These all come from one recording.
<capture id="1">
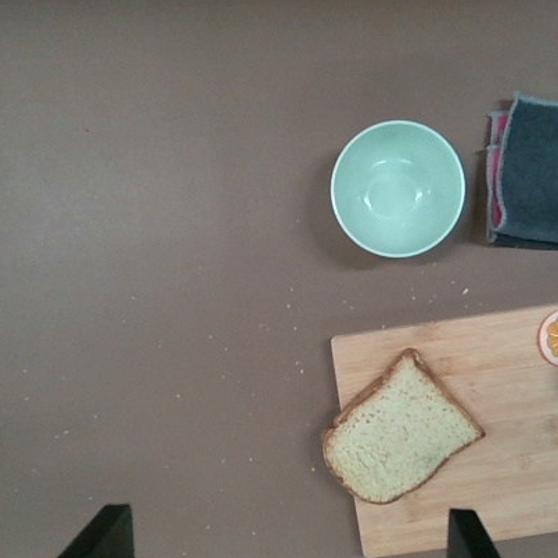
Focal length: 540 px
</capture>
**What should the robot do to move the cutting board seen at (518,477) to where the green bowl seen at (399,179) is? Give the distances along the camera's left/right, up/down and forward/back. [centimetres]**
left by 12.8 centimetres, then up by 29.7 centimetres, then back by 3.9 centimetres

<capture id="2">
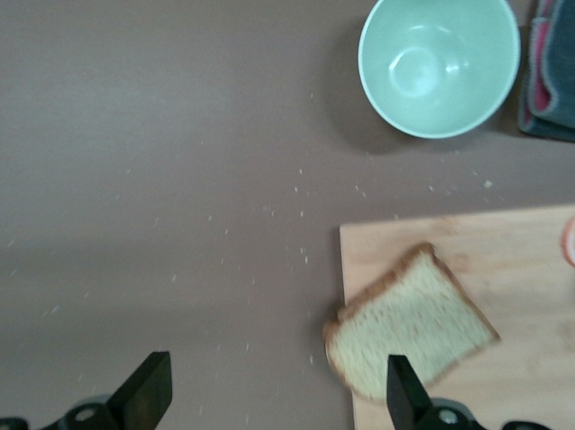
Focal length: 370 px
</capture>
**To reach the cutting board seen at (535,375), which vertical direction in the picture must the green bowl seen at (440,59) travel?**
down

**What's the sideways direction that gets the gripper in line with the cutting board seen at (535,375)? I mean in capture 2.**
right

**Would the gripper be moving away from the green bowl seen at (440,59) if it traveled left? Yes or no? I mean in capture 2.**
yes

